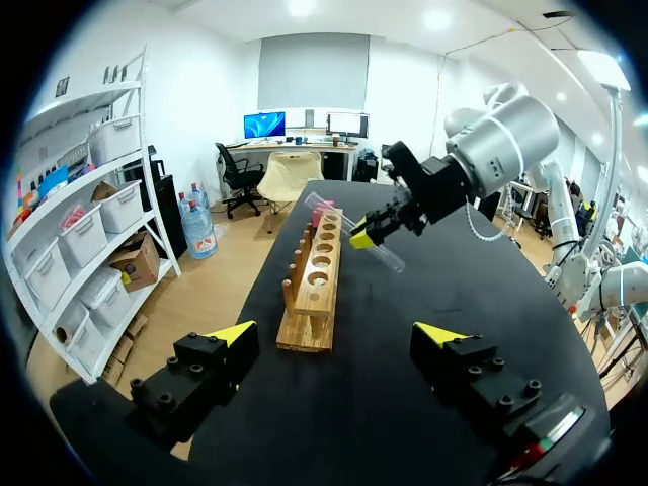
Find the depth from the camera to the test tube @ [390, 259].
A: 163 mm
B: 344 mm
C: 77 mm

B

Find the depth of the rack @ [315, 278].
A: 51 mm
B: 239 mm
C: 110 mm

B

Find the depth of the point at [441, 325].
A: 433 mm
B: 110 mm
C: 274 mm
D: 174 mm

C

